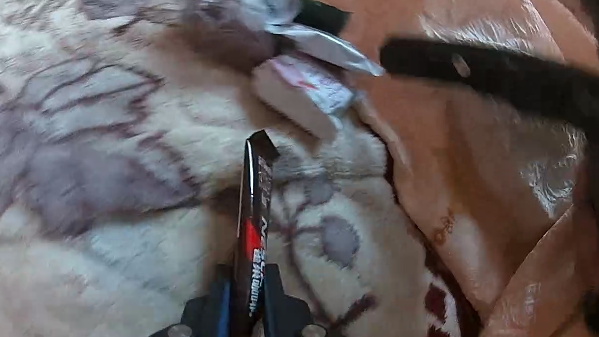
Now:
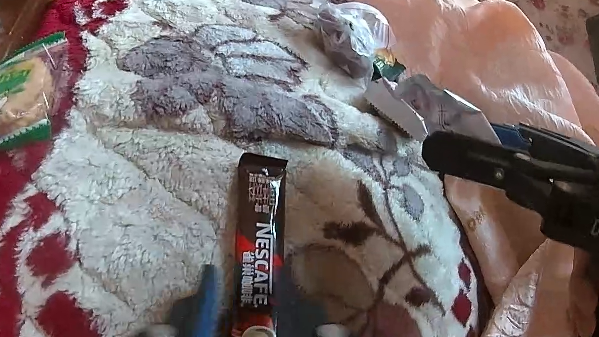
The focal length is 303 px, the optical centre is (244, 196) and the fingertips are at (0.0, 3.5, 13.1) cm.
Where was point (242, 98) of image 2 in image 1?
[51, 181]
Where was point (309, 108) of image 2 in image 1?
[144, 163]
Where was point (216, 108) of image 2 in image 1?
[24, 206]
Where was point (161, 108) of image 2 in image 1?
out of view
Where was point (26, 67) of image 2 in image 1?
out of view
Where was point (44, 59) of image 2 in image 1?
out of view
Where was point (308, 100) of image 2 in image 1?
[144, 148]
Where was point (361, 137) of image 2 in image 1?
[233, 177]
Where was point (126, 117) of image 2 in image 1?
out of view
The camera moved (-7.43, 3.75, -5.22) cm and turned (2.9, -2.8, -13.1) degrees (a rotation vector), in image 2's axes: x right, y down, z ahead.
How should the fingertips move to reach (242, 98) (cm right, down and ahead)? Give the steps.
In image 1: (51, 181)
Lens distortion: too large to triangulate
Depth ≈ 16.9 cm
Right of the camera = (x − centre x) × depth / focal length = (242 − 244) × 16.9 / 303 = -0.1 cm
Down from the camera = (y − centre y) × depth / focal length = (98 − 196) × 16.9 / 303 = -5.5 cm
Offset = (right, down, depth) − fingertips = (-0.1, -5.5, 16.9) − (0.0, 3.5, 13.1) = (-0.1, -9.0, 3.8) cm
Would the fingertips close on that exact spot? no
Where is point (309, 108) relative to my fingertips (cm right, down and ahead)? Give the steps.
In image 1: (144, 163)
Lens distortion: small
Corrected for the turn = (144, 163) rotated by (-2.9, 2.8, 13.1) degrees = (169, 159)
Parallax in x = 169 − 309 = -140 px
Pixels from centre = 169 − 244 = -75 px
Depth = (focal length × move right − pixels from centre × move ahead) / parallax = (303 × (-7.43) − (-75) × (-5.22)) / (-140) = (-2251.29 − 391.5) / (-140) = -2642.79 / (-140) = 18.9 cm
Right of the camera ≈ 4.2 cm
Down from the camera ≈ -5.7 cm
Offset = (right, down, depth) − fingertips = (4.2, -5.7, 18.9) − (0.0, 3.5, 13.1) = (4.2, -9.2, 5.8) cm
Would the fingertips close on that exact spot? no
